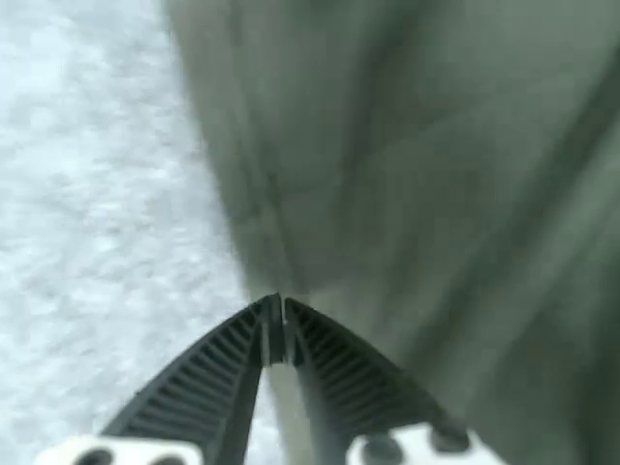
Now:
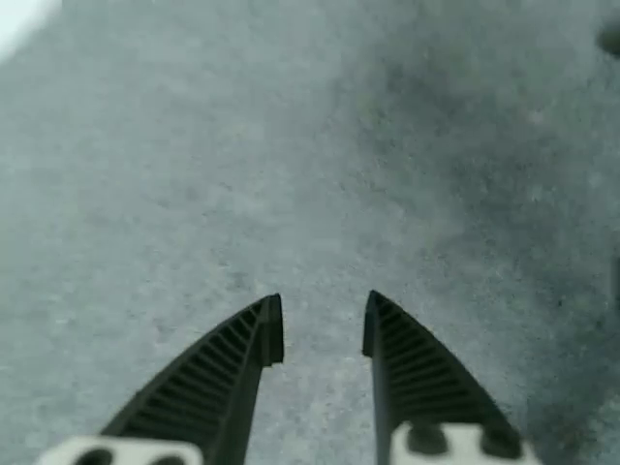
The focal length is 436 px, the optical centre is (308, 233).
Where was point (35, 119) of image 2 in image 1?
out of view
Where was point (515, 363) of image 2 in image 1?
out of view
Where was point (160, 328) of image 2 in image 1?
out of view
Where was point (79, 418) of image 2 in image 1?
out of view
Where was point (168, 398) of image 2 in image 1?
on the gripper
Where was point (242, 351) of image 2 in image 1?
on the gripper
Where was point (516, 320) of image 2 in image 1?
out of view
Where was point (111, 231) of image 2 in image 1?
out of view
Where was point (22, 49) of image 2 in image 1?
out of view
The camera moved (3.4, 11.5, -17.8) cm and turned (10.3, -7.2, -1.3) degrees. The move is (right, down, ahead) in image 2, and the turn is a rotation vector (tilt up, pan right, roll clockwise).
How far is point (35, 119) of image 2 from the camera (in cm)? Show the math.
In image 1: out of view, so can't triangulate
Depth ≈ 37.6 cm
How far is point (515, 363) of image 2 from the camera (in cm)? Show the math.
In image 1: out of view, so can't triangulate
Depth ≈ 26.3 cm
